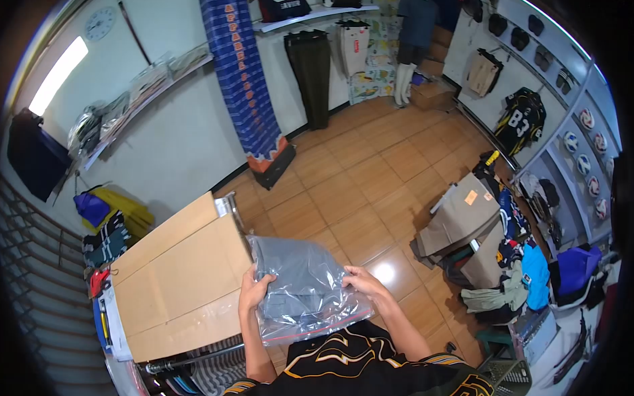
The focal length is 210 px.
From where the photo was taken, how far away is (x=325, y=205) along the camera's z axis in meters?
1.700

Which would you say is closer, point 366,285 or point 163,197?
point 366,285

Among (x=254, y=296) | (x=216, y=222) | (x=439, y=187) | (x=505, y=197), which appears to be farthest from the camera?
(x=439, y=187)

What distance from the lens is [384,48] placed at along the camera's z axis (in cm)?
179.2

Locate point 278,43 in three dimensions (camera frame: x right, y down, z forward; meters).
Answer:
(-0.318, -1.305, 1.363)

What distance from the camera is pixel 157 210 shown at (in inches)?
67.72

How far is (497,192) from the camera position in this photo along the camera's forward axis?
1.035m

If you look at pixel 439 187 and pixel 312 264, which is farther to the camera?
pixel 439 187

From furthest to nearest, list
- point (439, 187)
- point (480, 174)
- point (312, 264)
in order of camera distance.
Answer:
point (439, 187) > point (480, 174) > point (312, 264)

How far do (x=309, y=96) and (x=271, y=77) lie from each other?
1.289 ft

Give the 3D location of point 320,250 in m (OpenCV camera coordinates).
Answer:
(0.013, 0.169, 0.652)

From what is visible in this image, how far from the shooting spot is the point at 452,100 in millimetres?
2016

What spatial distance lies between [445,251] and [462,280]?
30.5 cm

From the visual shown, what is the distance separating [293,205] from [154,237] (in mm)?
1211

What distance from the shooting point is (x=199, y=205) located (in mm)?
684

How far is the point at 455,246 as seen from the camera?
3.605ft

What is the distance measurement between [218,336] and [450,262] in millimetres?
1556

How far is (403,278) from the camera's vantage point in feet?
4.688

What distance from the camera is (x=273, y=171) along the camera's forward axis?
175.4 cm

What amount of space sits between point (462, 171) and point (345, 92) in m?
1.508

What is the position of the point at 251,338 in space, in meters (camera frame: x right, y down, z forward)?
(-0.151, 0.330, 0.384)

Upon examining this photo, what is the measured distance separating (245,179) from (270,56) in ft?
3.896

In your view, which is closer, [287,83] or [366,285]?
[366,285]
